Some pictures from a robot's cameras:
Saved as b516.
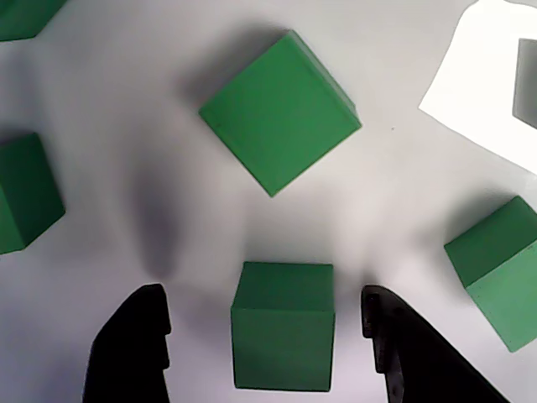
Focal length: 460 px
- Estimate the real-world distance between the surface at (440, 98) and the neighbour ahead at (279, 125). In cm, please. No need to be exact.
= 4
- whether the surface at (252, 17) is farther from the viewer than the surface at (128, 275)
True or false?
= false
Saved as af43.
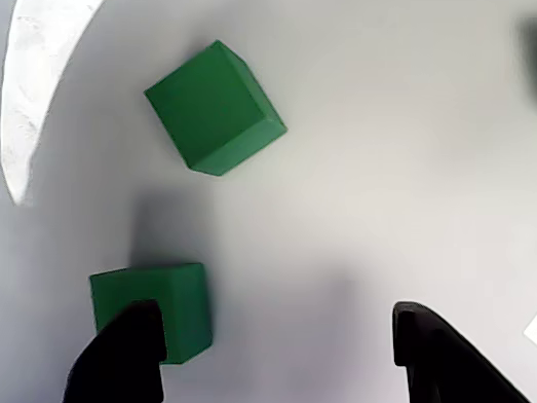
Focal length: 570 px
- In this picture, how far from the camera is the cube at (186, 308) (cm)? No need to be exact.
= 13
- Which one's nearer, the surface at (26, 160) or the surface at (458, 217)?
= surface at (458, 217)
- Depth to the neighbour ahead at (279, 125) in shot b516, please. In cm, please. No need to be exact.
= 8
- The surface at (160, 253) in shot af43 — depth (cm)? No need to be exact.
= 15
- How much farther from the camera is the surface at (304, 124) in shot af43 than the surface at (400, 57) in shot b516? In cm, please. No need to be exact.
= 5
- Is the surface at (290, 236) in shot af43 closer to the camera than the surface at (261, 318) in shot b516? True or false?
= false
